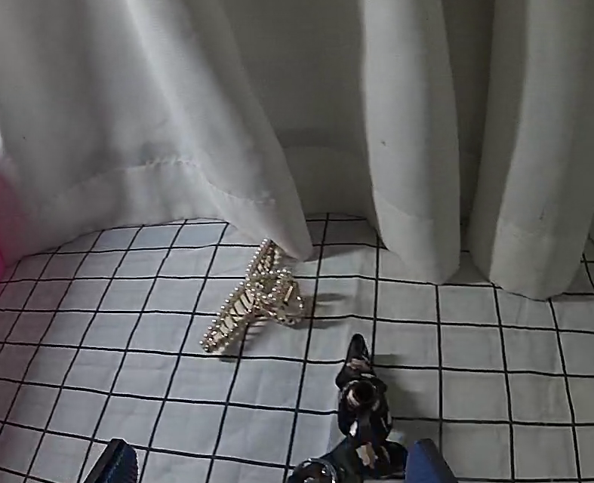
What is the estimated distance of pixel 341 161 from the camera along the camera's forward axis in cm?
38.4

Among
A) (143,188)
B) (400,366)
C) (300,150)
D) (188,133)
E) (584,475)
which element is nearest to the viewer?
(584,475)

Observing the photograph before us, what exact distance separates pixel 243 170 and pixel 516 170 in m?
0.182

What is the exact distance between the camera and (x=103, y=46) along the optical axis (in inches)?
13.74

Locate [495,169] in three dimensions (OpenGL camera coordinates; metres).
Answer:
(0.131, 0.052, -0.288)

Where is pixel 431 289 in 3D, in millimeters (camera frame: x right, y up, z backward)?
(102, -34, -341)

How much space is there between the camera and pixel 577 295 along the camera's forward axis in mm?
321

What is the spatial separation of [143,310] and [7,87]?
0.769 feet

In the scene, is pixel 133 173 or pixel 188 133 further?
pixel 133 173

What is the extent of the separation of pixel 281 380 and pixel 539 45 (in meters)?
0.261

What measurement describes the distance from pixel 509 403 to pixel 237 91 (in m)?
0.261

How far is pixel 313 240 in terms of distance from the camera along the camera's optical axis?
0.398m

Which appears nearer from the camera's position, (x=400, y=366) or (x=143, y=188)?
(x=400, y=366)

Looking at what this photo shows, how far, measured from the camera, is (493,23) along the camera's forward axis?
0.238 metres

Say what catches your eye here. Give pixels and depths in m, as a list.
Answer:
- dark bead [357,429]: 0.234 m

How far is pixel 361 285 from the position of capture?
34.8 centimetres

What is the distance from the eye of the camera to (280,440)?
0.861ft

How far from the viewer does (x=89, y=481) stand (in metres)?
0.083
